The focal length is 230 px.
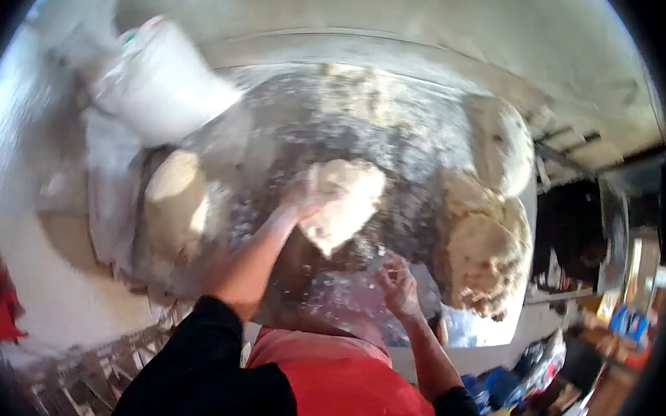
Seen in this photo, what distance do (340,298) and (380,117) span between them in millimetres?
490

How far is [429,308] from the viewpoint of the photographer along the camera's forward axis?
1.740ft

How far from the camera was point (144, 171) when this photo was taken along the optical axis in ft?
2.010

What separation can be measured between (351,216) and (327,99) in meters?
0.346

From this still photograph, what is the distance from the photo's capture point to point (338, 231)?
1.635 feet

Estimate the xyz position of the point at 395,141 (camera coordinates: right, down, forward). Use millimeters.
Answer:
(168, -179, 594)

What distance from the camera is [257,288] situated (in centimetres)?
34.9

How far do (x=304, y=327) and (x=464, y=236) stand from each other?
45.8 cm

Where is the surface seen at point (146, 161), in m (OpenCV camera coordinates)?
(-0.659, -0.174, 0.621)

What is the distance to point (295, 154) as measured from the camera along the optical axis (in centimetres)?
63.3

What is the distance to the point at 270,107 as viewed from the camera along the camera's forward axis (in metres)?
0.618

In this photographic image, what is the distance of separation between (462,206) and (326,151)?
1.246ft

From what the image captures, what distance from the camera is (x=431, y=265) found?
0.563 meters

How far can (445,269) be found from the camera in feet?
1.812

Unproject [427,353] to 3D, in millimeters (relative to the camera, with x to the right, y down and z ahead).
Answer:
(180, 267, 345)

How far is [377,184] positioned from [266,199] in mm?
287

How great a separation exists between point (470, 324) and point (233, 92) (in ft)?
3.279

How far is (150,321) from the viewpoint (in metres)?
0.734
